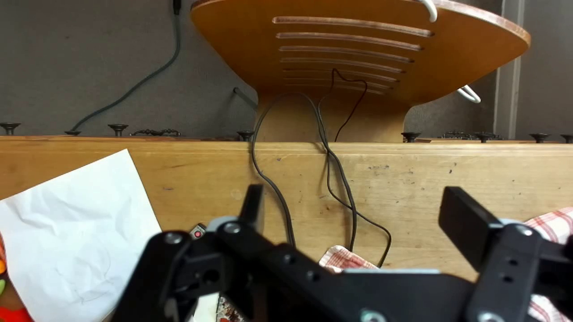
Q: What's the depth to the spot at (373, 167)? A rough figure will do.
A: About 44 cm
Q: Checking: how far is the spot at (364, 258) from the spot at (373, 167)? A rough figure will do.
A: About 13 cm
Q: At what distance from the camera does the spot at (364, 258) appear? A rough figure will do.
A: About 45 cm
Q: Which of the spot at (416, 118) and the spot at (368, 227) is at the greater distance from the camera?
A: The spot at (416, 118)
Q: So which is further, the spot at (353, 120) or the spot at (34, 217)?
A: The spot at (353, 120)
Q: Depth estimate for the spot at (73, 75), please. A rough figure will do.
A: About 132 cm
Q: Distance, the spot at (353, 120) to the spot at (73, 75)? A rough figure will do.
A: About 121 cm
Q: Compute the norm of the vector from the spot at (416, 118) to the spot at (34, 217). A rough figure will do.
A: About 119 cm
